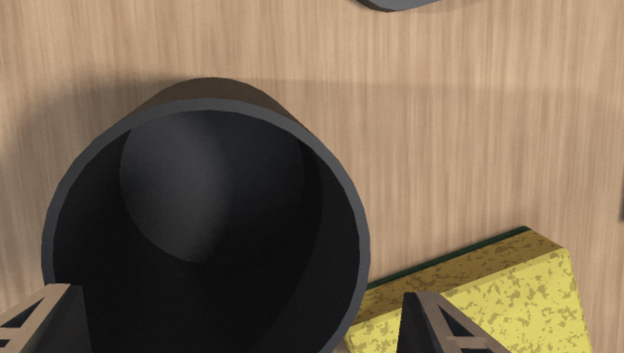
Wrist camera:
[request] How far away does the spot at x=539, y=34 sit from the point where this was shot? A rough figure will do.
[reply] 281mm
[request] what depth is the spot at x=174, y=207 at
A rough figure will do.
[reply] 267mm
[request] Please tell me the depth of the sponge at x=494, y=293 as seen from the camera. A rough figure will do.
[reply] 263mm
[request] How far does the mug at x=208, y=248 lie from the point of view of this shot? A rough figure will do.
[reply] 274mm
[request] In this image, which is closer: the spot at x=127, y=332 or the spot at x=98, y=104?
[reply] the spot at x=127, y=332
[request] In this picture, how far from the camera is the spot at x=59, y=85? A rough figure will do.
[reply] 253mm
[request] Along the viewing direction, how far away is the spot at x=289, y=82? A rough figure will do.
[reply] 268mm
